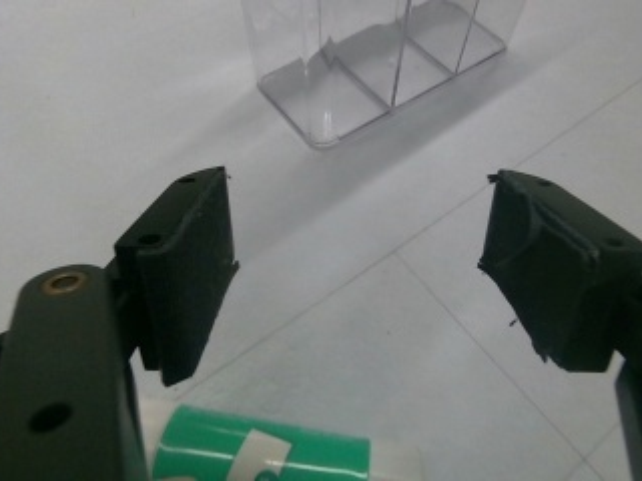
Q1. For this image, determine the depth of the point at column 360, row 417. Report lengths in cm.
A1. 14.0 cm.

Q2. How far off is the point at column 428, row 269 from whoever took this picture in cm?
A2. 16.7 cm.

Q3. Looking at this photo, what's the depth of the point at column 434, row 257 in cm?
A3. 16.9 cm.

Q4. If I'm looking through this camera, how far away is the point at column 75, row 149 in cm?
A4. 20.2 cm.

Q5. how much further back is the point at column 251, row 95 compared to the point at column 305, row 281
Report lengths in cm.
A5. 5.2 cm.

